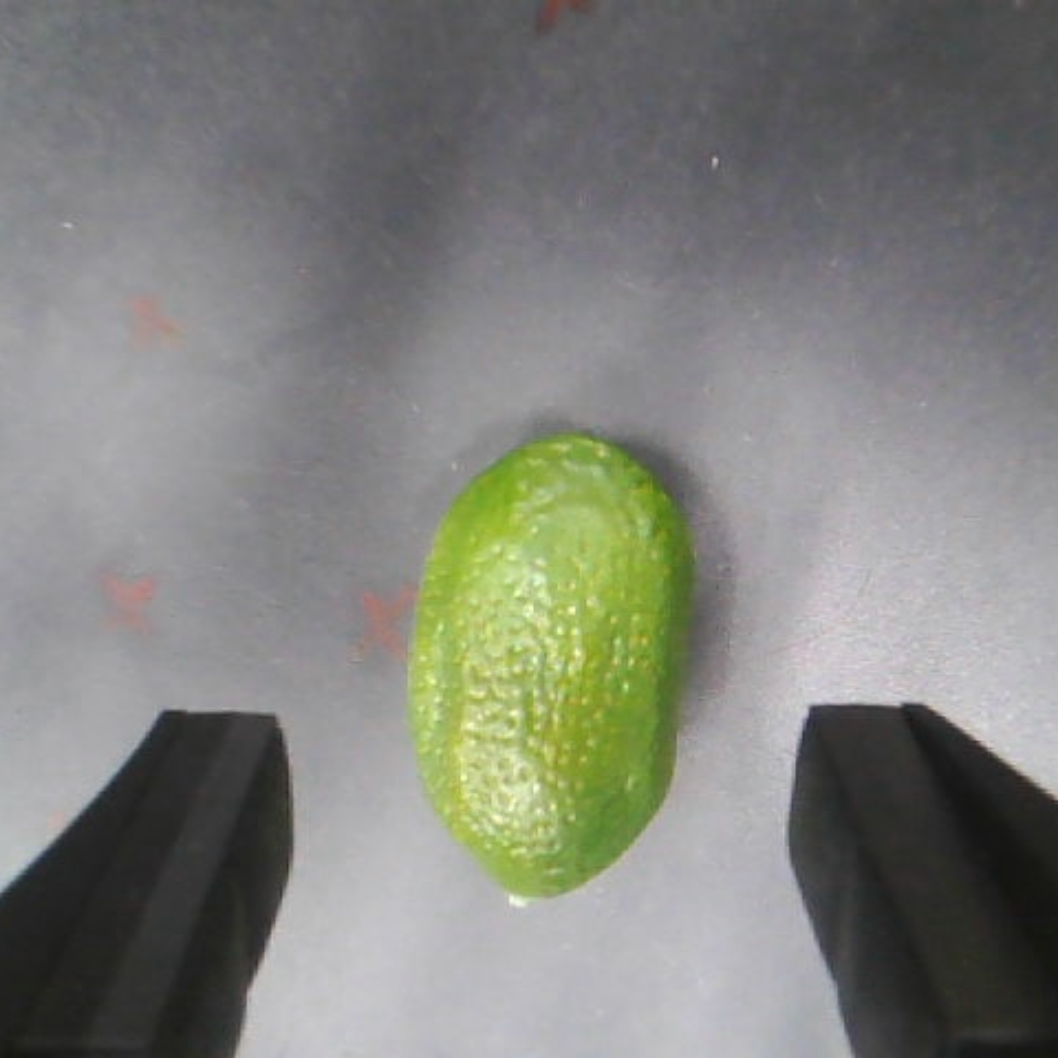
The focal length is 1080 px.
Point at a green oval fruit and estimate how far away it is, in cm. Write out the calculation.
Position in the image: (556, 583)
Edges: (521, 896), (572, 436)
Size in the image = √((572 − 521)² + (896 − 436)²) = 463 px
Real size ≈ 8.2 cm
Distance from the camera = focal length × real size / size in the image = 1080 × 8.2 / 463 = 19.1 cm
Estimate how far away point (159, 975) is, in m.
0.08
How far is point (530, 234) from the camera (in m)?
0.23
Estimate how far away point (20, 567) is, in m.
0.23
